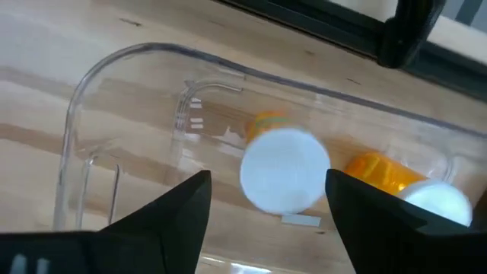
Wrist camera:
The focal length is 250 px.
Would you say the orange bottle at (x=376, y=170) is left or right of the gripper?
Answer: right
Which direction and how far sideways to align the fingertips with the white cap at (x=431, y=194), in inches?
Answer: right 3.4 in
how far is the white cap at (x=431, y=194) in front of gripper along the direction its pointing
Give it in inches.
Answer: about 0.6 in
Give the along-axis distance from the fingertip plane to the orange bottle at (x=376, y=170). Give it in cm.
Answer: about 6.3 cm
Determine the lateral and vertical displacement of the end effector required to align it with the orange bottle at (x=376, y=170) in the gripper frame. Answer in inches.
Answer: right 3.2 in and down 1.2 in
